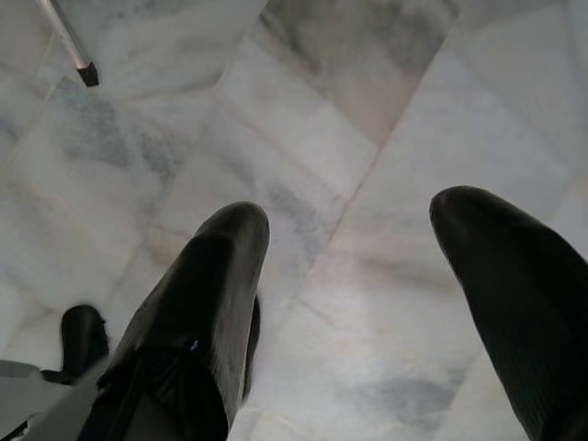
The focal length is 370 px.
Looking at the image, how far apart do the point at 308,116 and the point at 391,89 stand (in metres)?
0.16

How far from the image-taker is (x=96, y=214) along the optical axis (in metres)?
0.65

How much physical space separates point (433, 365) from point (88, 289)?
2.015 ft

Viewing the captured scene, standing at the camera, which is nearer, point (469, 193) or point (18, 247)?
point (469, 193)

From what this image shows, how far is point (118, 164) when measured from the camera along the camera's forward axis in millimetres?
657

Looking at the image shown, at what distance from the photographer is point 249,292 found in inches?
3.78

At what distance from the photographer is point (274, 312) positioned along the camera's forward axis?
0.65 metres

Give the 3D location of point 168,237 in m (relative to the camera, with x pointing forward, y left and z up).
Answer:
(0.652, 0.216, -0.033)

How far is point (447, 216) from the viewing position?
3.87 inches

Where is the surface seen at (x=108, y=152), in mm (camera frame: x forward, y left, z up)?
(658, 325, 117)

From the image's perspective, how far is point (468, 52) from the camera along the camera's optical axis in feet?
2.27

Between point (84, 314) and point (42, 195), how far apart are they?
0.22 m

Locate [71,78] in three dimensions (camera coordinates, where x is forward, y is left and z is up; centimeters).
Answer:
(66.4, 39.6, 25.0)

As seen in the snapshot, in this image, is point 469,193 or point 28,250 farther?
point 28,250

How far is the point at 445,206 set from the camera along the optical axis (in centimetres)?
10.0

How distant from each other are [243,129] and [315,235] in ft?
0.75

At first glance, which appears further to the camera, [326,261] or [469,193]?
[326,261]

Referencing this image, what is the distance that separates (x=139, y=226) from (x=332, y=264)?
343mm

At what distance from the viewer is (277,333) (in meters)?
0.65

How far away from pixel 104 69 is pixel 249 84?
0.26 meters

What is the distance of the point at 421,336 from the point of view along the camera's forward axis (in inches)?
25.80
